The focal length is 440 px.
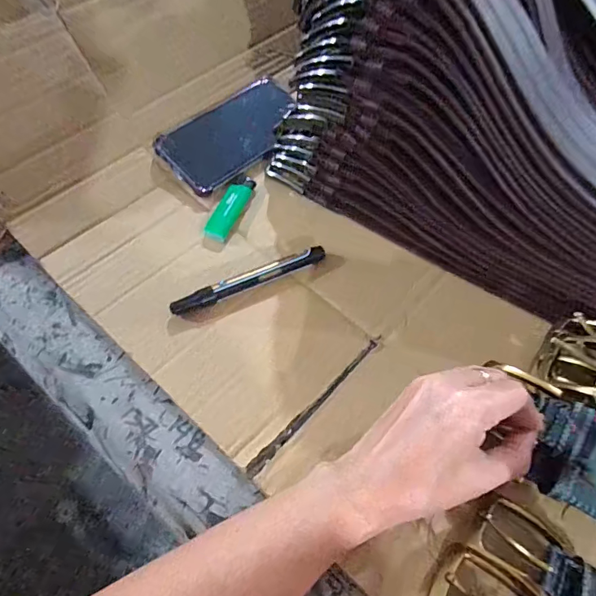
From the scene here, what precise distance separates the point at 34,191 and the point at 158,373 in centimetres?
20.6

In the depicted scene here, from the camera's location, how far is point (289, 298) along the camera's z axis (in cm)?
38.5

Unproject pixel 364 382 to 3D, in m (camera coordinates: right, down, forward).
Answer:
(0.052, 0.067, 0.346)

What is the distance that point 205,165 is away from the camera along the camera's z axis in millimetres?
451

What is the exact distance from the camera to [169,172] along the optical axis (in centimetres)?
45.4

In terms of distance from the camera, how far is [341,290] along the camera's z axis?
0.396m

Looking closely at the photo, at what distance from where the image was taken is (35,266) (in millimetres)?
388

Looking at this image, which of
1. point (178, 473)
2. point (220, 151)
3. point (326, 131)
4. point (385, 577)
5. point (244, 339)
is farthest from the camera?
point (220, 151)

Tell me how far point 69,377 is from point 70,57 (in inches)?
11.35

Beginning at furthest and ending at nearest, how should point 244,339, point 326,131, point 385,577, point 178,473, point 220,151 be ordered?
point 220,151 > point 326,131 > point 244,339 > point 178,473 > point 385,577

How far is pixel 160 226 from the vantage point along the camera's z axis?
0.419 meters

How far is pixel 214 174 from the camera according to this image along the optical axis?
450 mm

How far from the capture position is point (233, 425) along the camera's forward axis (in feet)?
1.041

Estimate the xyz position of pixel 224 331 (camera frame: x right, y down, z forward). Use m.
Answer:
(-0.060, 0.027, 0.358)

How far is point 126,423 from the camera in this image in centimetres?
32.0

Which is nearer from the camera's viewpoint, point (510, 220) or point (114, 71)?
point (510, 220)

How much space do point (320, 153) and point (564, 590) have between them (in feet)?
1.213

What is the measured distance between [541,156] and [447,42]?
11.3 cm

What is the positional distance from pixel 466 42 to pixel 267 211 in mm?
218

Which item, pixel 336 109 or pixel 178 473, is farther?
pixel 336 109

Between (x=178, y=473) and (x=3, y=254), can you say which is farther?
(x=3, y=254)

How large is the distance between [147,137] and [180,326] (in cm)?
22.1

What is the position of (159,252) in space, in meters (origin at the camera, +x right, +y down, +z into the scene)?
(-0.126, -0.042, 0.400)
